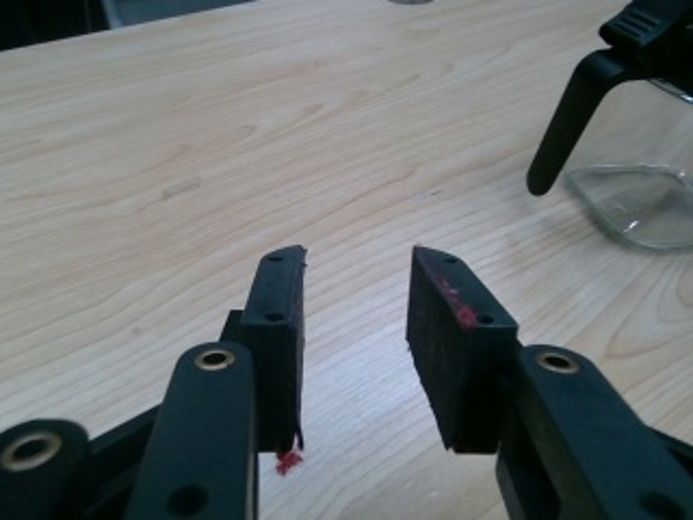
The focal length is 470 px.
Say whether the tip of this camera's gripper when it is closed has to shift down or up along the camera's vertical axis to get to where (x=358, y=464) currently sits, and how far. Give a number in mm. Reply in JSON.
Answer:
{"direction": "down", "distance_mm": 54}

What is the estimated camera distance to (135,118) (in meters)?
0.29

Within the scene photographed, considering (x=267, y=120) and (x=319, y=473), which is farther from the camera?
(x=267, y=120)

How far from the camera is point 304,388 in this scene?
159 mm

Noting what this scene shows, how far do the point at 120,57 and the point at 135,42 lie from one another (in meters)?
0.03

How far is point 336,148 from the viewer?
27.0 cm

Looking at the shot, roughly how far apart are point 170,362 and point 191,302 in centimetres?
2.9

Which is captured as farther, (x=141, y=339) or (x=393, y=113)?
(x=393, y=113)

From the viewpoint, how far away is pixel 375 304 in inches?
7.38

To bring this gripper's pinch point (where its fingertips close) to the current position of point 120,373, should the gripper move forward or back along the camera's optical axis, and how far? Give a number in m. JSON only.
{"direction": "forward", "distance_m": 0.046}

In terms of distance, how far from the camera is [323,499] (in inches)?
5.28

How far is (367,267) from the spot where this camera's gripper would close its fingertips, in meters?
0.09

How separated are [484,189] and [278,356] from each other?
0.641 ft

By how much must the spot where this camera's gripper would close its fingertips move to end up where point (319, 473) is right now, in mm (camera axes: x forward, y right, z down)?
(25, -9, 56)

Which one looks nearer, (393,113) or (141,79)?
(393,113)

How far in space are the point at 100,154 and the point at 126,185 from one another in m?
0.04

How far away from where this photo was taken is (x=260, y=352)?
0.243 feet

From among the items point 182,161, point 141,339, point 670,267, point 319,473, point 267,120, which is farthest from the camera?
point 267,120

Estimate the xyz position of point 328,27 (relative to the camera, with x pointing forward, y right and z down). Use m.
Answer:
(0.419, -0.017, -0.208)

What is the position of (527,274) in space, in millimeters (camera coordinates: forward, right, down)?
(202, 75, 6)

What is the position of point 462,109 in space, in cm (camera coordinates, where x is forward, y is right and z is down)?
(30.7, 7.4, -9.6)

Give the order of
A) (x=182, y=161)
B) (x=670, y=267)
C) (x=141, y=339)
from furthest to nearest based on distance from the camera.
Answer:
(x=182, y=161) > (x=670, y=267) > (x=141, y=339)

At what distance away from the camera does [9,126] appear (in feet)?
0.93

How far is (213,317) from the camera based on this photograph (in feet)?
0.59

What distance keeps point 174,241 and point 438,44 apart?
11.40 inches

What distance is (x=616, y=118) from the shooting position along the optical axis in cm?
30.1

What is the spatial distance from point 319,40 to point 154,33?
0.15 meters
